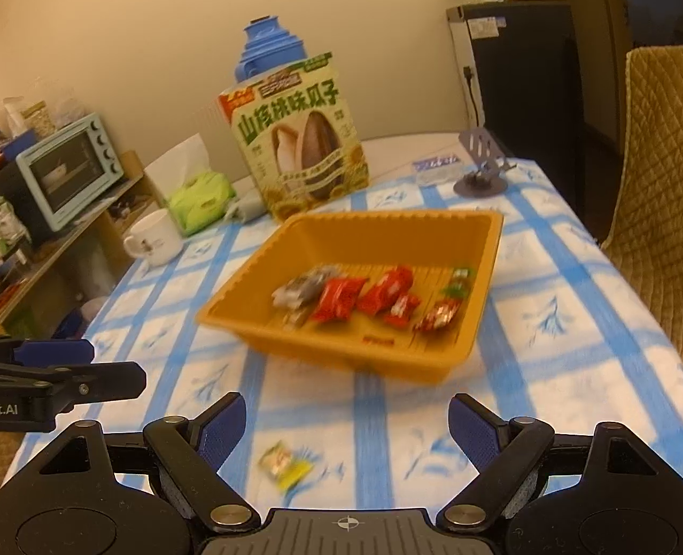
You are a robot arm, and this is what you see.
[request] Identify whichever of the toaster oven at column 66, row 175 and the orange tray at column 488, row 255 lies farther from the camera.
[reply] the toaster oven
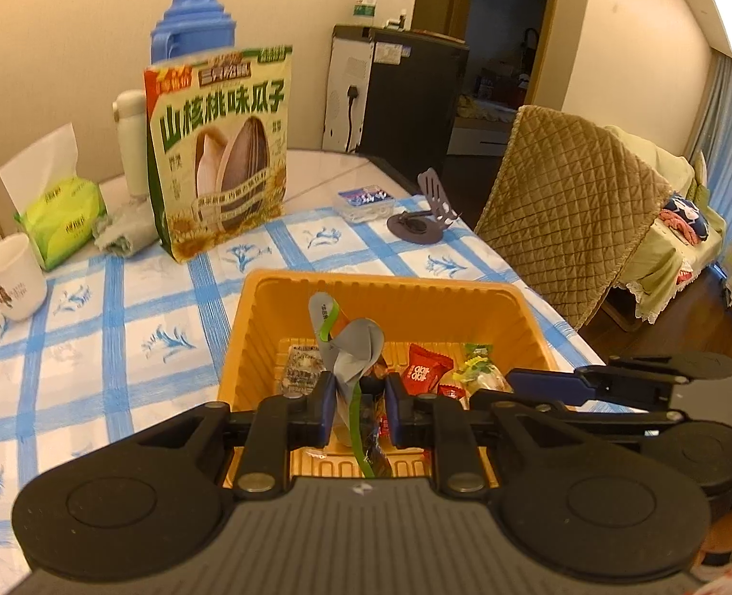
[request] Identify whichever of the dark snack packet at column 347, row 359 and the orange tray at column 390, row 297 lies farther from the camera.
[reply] the orange tray
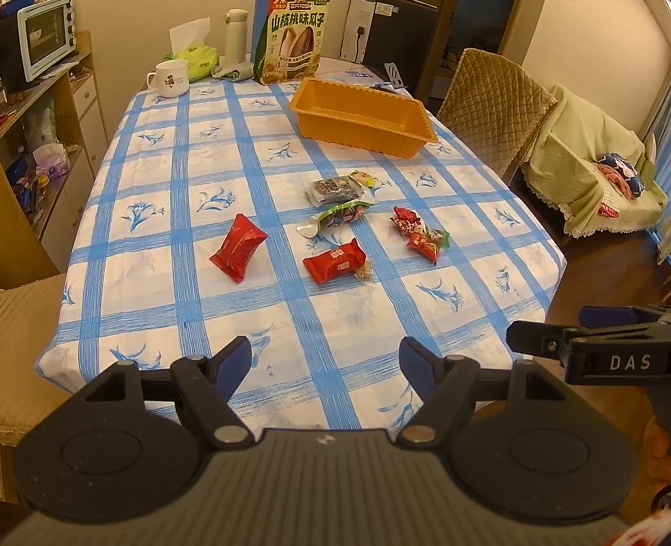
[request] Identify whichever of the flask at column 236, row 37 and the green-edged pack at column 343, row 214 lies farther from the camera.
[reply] the flask
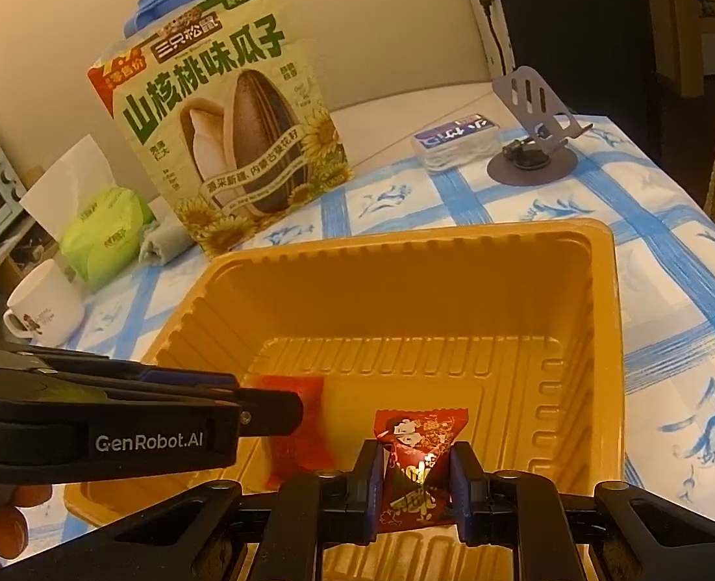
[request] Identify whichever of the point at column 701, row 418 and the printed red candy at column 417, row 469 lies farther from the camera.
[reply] the point at column 701, row 418
